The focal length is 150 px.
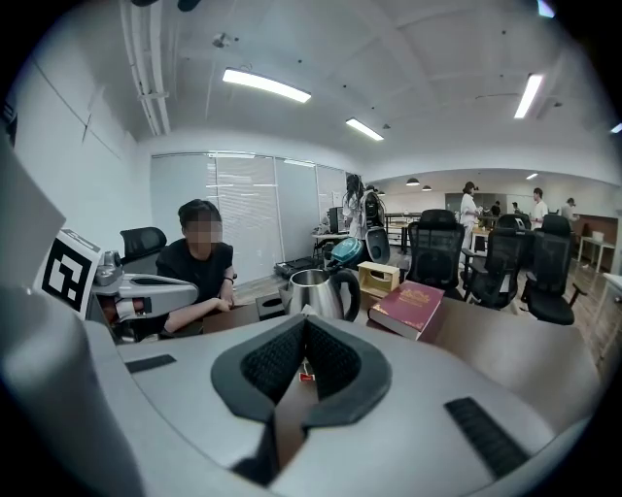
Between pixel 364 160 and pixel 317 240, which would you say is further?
pixel 364 160

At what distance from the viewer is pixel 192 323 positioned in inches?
19.49

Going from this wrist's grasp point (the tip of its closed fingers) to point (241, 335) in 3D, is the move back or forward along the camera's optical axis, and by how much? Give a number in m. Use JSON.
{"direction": "back", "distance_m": 0.039}

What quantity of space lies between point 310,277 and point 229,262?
801mm

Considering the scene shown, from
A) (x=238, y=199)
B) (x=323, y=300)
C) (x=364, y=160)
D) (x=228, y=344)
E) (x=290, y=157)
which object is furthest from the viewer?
(x=364, y=160)

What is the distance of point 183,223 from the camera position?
0.570 metres

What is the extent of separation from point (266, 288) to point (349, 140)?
15.042 feet

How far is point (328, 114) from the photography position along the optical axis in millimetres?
2711

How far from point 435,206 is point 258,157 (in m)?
5.120

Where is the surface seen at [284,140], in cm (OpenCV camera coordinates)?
(-53.4, -224.1, 273.9)

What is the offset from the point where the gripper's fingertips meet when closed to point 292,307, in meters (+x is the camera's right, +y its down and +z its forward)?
(-0.032, 0.087, 0.207)

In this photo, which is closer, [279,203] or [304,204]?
[279,203]

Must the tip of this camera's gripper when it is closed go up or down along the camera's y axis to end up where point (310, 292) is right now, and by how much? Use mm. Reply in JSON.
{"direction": "down", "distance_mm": 48}

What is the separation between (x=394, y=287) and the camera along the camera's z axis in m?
0.518

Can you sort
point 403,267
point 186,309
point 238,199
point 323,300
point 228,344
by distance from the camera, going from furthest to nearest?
point 238,199
point 403,267
point 186,309
point 323,300
point 228,344

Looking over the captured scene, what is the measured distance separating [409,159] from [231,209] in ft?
14.789

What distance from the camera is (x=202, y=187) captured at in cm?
201.3

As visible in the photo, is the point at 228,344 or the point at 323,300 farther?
the point at 323,300

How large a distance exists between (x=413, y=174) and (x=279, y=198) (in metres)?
3.610

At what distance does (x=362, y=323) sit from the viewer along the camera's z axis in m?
0.427

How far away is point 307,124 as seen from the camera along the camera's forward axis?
2943 millimetres

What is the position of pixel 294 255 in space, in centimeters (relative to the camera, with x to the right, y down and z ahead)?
(-31.6, 24.3, 322.3)

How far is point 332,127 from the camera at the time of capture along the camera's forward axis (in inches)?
127.84

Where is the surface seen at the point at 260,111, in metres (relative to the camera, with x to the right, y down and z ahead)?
(-0.936, -2.599, 2.191)

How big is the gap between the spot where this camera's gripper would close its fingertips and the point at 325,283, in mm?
209

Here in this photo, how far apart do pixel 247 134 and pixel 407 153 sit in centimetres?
399.3

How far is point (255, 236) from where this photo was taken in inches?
104.54
